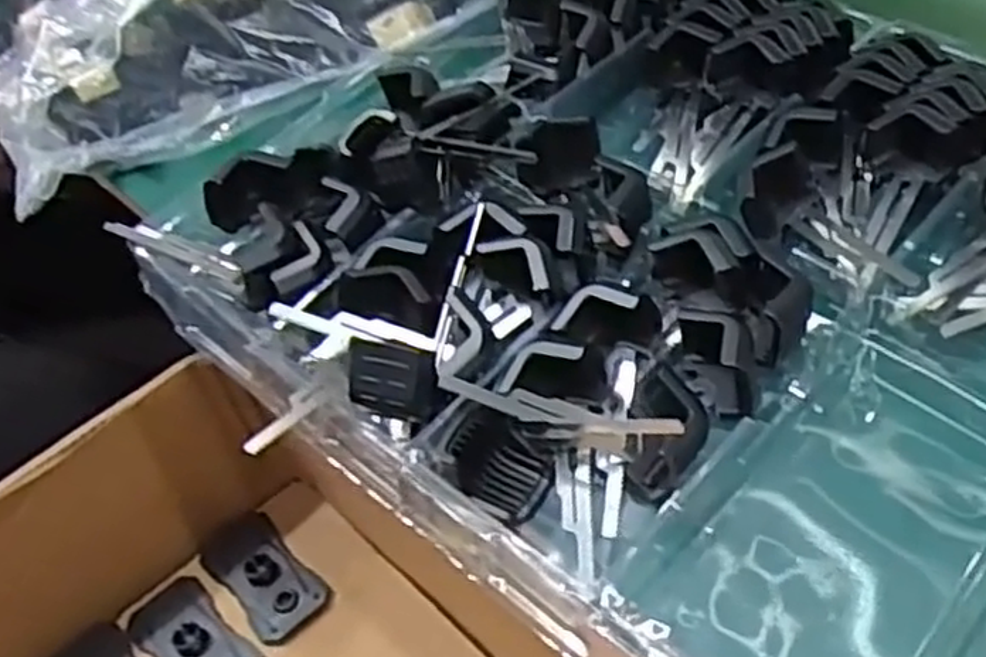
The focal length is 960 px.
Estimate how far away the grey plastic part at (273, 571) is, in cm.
75.2
